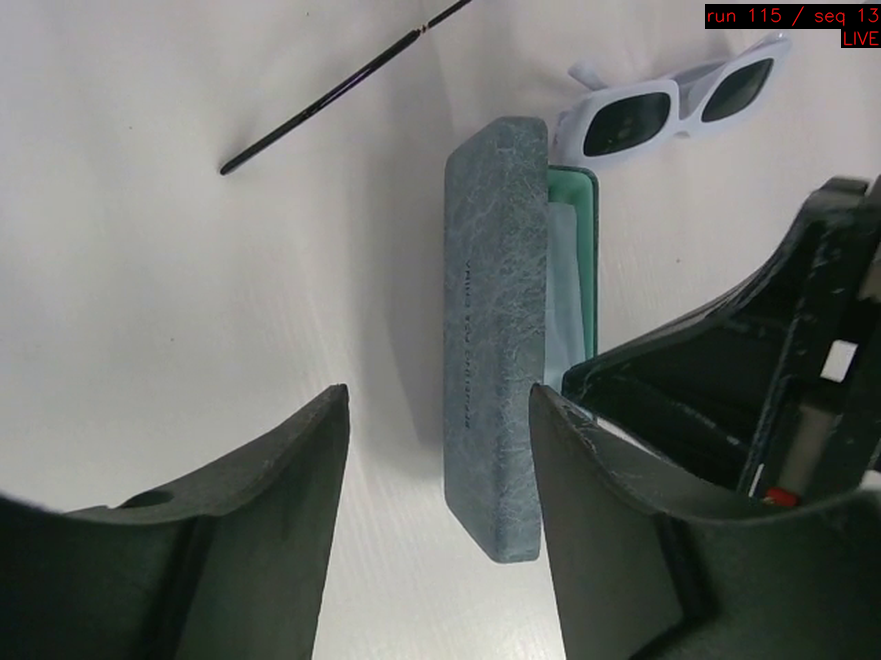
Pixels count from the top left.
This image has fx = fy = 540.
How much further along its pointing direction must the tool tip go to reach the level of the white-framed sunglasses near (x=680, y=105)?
Estimated 194 millimeters.
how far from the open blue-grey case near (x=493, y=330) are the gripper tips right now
Roughly 48 millimeters.
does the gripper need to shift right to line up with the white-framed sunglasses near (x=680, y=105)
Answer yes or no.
Yes
